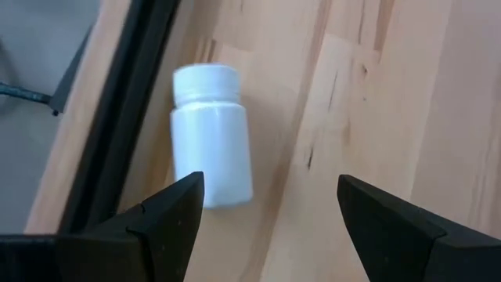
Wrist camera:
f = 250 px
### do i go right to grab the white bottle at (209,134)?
No

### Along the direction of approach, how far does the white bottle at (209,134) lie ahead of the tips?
0.023 m

